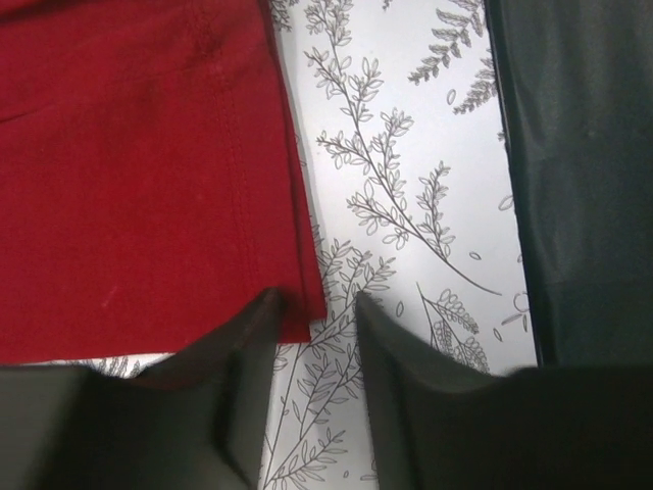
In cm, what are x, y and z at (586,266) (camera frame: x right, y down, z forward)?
(9.5, 0.6, 14.0)

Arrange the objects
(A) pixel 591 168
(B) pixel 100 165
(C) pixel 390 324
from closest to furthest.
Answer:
(C) pixel 390 324 < (A) pixel 591 168 < (B) pixel 100 165

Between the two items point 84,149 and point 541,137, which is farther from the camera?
point 84,149

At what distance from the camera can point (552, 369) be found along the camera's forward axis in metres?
0.034

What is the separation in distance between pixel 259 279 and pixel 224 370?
0.082 metres

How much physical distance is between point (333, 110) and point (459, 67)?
48mm

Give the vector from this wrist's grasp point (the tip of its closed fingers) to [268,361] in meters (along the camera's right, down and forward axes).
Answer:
(-0.014, 0.017, -0.025)

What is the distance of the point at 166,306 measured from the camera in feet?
0.530

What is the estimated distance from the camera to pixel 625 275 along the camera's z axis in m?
0.138

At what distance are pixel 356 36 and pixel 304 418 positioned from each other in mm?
149

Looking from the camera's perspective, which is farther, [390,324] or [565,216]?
[565,216]

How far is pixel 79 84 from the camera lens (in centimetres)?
16.0

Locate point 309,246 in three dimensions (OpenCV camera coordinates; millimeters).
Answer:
(-3, -1, 153)

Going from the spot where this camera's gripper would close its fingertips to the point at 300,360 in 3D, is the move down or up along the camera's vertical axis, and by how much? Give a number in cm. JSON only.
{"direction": "down", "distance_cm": 2.7}

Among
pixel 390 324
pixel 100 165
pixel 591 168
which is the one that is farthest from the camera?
pixel 100 165

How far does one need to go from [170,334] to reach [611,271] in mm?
167

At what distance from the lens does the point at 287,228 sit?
0.152 m

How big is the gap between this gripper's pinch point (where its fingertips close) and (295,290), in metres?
0.009

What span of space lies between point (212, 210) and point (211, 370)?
0.300 feet

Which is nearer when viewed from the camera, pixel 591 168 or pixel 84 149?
pixel 591 168

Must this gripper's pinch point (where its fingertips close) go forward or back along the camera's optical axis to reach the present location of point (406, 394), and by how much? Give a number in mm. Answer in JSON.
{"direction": "back", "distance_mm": 86}

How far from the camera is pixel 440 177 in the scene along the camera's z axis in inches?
5.74

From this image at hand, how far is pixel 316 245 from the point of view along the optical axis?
0.155m

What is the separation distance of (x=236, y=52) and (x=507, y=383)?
14.8 cm

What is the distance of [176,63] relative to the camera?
0.152 metres

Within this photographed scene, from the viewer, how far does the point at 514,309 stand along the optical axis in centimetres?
14.5

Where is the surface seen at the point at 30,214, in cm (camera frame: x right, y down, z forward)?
(-12.4, -1.5, 17.0)
